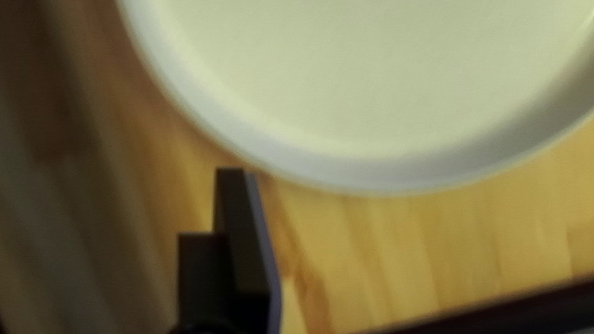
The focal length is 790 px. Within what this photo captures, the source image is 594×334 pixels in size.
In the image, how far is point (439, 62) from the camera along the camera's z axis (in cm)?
38.5

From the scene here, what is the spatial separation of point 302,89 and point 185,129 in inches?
2.30

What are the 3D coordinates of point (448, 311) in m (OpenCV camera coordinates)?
(0.079, 0.077, 0.434)

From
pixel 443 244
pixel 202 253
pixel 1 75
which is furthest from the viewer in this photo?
pixel 443 244

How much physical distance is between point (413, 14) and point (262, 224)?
26.7 centimetres

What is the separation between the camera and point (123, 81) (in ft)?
1.192

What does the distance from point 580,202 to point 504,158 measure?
0.065 metres

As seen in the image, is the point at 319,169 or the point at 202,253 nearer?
the point at 202,253

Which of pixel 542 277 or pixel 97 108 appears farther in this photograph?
pixel 542 277

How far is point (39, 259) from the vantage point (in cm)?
38.6

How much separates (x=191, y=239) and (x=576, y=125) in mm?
287

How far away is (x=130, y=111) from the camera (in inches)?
14.51

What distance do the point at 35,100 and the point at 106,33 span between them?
47mm

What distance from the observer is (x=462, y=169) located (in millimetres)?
385

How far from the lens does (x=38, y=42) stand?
35.1 cm

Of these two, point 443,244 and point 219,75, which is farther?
point 443,244

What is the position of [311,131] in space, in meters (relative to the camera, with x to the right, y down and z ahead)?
(0.006, -0.017, 0.385)

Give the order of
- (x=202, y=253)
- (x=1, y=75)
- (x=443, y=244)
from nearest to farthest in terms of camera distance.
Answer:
(x=202, y=253) < (x=1, y=75) < (x=443, y=244)

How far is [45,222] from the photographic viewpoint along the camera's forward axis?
38.0 centimetres

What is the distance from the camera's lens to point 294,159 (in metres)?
0.374

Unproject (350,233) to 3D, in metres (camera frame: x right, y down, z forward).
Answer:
(0.026, 0.034, 0.409)

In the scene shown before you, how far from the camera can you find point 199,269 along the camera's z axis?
0.124m
